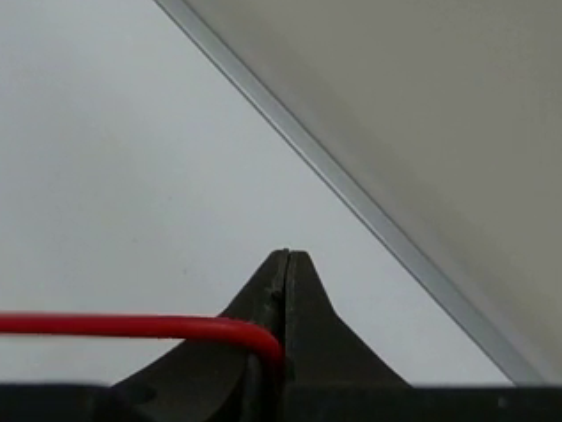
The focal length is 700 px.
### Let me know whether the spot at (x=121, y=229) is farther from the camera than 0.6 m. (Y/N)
N

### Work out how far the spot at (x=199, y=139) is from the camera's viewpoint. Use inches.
I'd say 19.6 in.

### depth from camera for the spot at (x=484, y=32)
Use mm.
Around 425 mm.

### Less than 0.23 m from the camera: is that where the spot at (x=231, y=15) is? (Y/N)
N

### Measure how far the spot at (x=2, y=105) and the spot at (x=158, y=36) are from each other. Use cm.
Looks like 13.8 cm.

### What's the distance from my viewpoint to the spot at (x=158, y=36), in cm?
Close to 53.6 cm.

